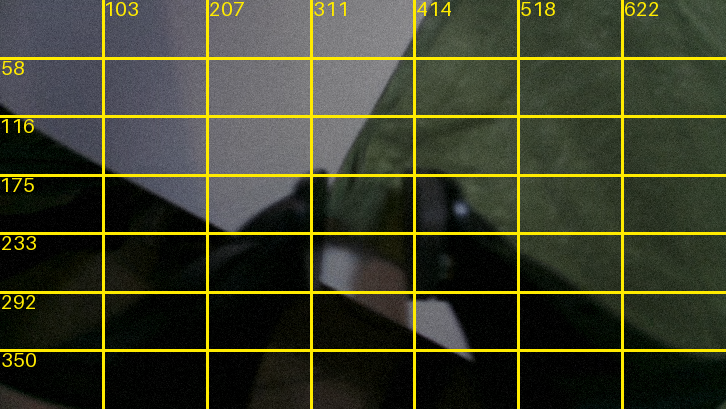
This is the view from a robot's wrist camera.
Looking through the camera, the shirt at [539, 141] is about 5 in away.
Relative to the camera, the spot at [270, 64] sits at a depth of 5 in.
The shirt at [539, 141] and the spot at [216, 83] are 6 in apart.
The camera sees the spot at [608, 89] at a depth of 5 in.
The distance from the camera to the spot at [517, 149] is 5 in.
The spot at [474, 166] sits 5 in from the camera.
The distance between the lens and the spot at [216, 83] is 5 in.
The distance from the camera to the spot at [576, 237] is 5 in.
